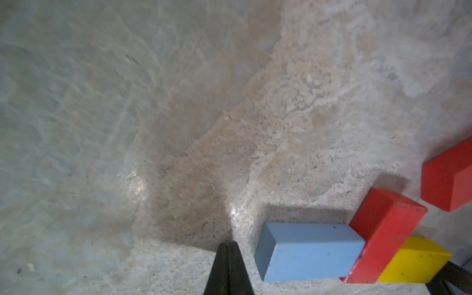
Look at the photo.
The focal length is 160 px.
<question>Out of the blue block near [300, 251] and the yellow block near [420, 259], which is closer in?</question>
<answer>The blue block sits closer.</answer>
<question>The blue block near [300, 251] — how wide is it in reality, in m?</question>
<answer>The blue block near [300, 251]: about 0.032 m.</answer>
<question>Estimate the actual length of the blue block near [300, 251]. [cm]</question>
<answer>Around 6.4 cm long.</answer>
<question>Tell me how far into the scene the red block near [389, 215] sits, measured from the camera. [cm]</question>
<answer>The camera is 9.4 cm from the red block near [389, 215].</answer>
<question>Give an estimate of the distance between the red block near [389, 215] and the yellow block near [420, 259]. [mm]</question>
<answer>Estimated: 67 mm.</answer>
